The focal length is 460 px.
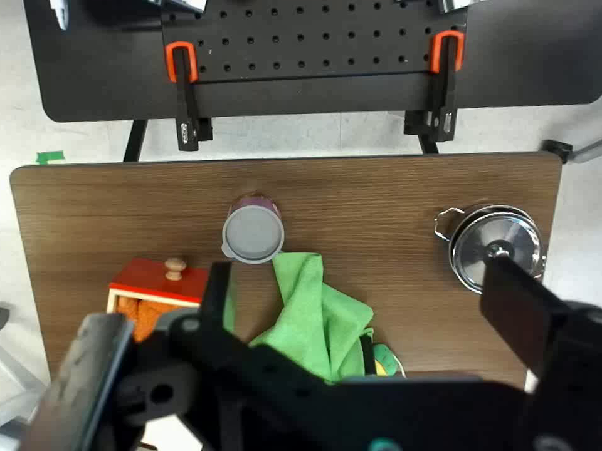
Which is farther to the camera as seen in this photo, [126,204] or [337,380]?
[337,380]

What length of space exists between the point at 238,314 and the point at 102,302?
0.563 feet

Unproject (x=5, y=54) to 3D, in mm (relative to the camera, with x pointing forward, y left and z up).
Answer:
(1104, 726, 420)

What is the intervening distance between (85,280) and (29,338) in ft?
3.33

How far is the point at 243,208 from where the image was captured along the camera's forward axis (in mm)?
455

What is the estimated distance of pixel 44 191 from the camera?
1.708 feet

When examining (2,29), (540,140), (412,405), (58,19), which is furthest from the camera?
(540,140)

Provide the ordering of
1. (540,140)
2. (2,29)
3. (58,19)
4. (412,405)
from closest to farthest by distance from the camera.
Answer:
(412,405) → (58,19) → (2,29) → (540,140)

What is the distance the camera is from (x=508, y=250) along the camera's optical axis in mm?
557

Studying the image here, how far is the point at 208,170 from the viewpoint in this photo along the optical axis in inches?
20.61

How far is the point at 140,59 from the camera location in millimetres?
487

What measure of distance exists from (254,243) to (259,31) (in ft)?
0.72

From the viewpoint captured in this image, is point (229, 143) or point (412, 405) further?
point (229, 143)

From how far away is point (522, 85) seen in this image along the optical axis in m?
0.52

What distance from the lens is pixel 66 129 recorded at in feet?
3.84

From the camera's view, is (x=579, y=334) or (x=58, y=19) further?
(x=58, y=19)

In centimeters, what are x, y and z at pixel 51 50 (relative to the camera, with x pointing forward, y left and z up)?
(48.4, 26.7, 18.8)

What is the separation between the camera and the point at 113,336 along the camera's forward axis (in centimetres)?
10.6

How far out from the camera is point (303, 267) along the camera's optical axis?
55.4 cm

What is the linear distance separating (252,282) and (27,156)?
94.1cm

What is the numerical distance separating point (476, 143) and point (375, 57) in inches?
35.24

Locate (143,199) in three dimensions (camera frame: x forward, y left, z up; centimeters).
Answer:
(52.7, 18.3, 3.0)

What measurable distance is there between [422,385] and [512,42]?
0.50 meters
